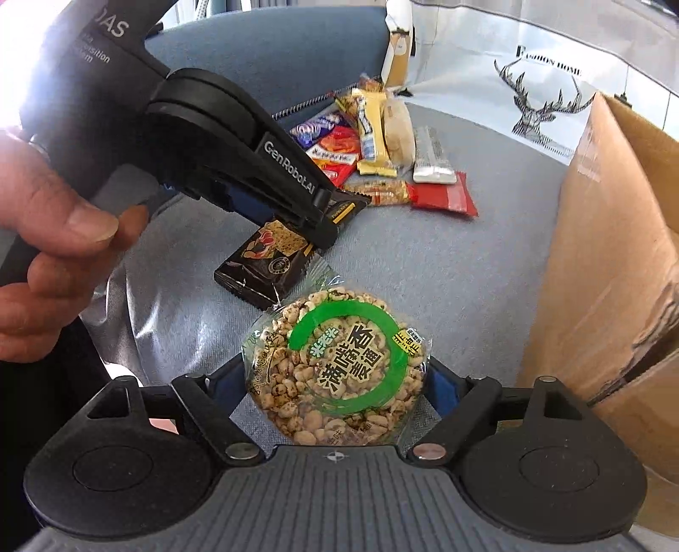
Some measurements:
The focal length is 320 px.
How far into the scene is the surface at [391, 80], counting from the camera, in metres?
Looks like 0.452 m.
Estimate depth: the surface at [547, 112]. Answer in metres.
The depth is 0.387 m.
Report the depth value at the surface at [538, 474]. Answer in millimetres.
43 mm from the camera.
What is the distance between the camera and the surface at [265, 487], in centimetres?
Roughly 4.7 cm from the viewpoint.
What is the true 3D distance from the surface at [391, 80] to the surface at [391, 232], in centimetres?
About 36.4 cm.
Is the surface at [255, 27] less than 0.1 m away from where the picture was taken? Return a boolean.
false
